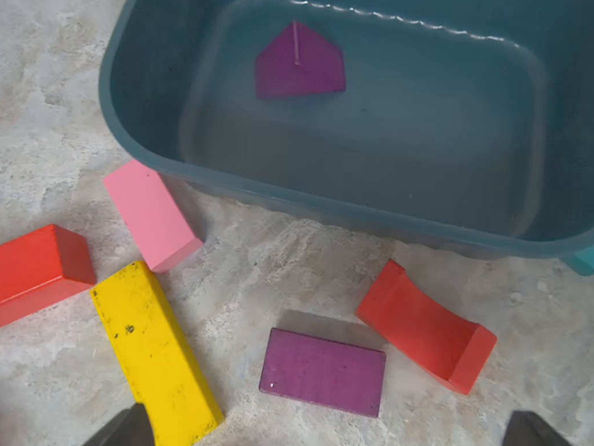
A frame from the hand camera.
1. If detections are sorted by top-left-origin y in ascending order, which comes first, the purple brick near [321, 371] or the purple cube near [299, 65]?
the purple cube
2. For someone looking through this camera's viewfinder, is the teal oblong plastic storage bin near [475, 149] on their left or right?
right
